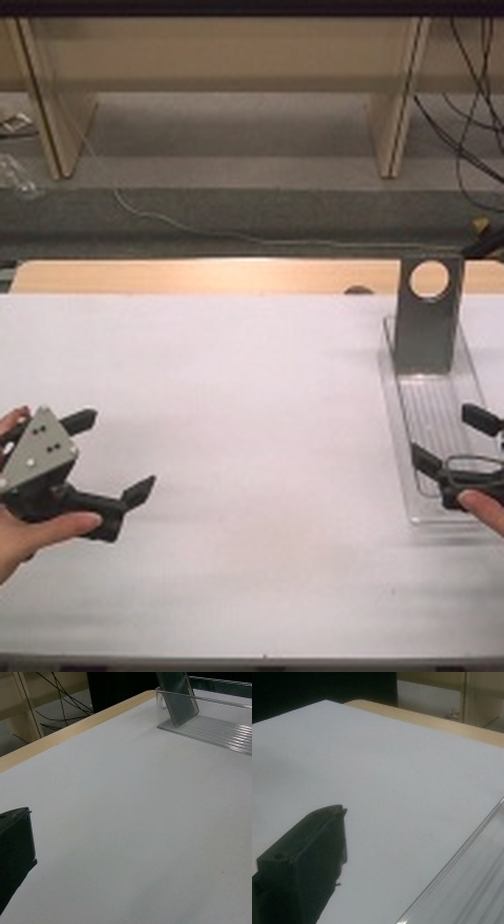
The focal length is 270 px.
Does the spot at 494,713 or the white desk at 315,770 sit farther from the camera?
Probably the spot at 494,713.

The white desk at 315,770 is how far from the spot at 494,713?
Roughly 200.0cm in a straight line.

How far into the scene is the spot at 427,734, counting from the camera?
That's 46.8cm.

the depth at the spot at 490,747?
It's 40.1cm away.

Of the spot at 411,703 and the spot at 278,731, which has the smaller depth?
The spot at 278,731 is the nearer one.

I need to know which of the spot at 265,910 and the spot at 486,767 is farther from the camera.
The spot at 486,767 is farther.

